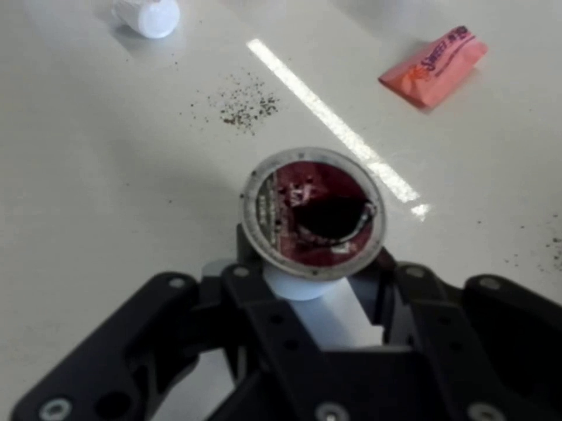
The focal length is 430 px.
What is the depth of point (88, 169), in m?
0.220
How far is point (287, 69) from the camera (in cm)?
24.2
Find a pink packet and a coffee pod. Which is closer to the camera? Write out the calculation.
Pink packet: pixel (434, 68), depth ~ 22.3 cm
Coffee pod: pixel (313, 211), depth ~ 14.8 cm
Comparison: 14.8 < 22.3
Closer to the camera: coffee pod
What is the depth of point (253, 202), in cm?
14.8
